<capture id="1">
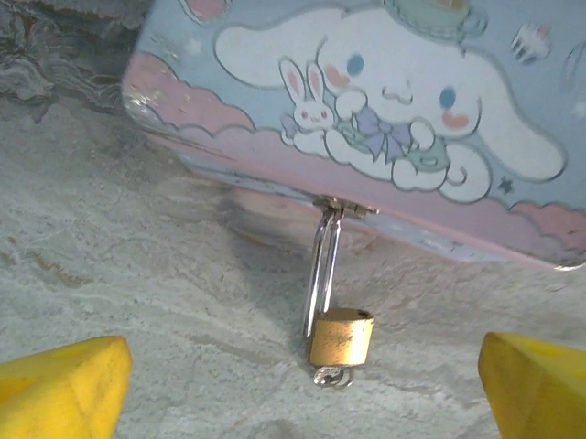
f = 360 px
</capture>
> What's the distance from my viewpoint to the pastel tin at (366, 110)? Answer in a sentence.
The depth is 124 millimetres.
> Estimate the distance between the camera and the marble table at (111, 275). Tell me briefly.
Maybe 183 millimetres.
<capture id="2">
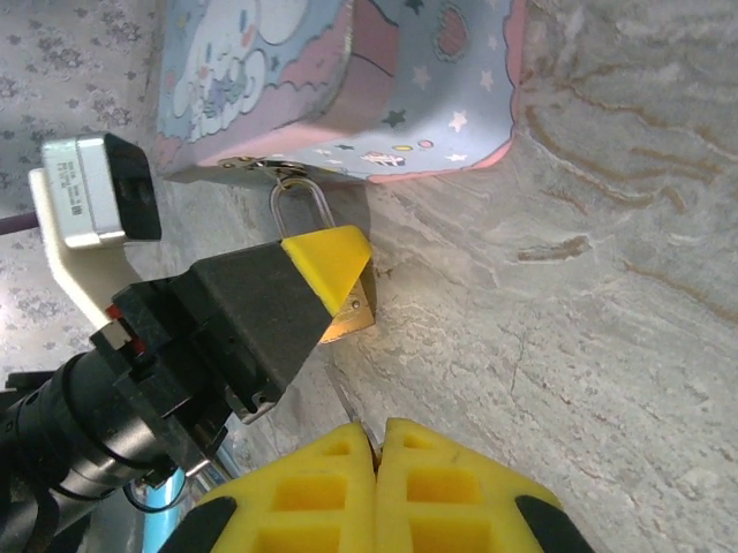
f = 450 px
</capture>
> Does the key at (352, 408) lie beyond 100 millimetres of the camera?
Yes.
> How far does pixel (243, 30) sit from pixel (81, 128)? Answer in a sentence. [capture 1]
It's about 118 millimetres.
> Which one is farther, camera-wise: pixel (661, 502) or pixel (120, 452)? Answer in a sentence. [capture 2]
Pixel (120, 452) is further.
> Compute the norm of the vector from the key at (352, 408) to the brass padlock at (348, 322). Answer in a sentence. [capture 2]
My estimate is 48 millimetres.
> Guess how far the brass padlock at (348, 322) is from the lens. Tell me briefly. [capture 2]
Around 198 millimetres.
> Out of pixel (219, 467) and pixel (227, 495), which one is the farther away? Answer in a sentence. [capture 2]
It's pixel (219, 467).
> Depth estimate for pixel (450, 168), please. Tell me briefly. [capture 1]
Roughly 124 millimetres from the viewpoint.
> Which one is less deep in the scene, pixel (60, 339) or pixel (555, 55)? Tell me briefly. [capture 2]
Should be pixel (555, 55).
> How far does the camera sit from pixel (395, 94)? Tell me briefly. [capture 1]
Estimated at 125 millimetres.
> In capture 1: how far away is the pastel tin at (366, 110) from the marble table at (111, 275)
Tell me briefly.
Approximately 149 millimetres.
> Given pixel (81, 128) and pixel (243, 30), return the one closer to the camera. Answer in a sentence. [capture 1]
Pixel (243, 30) is nearer.
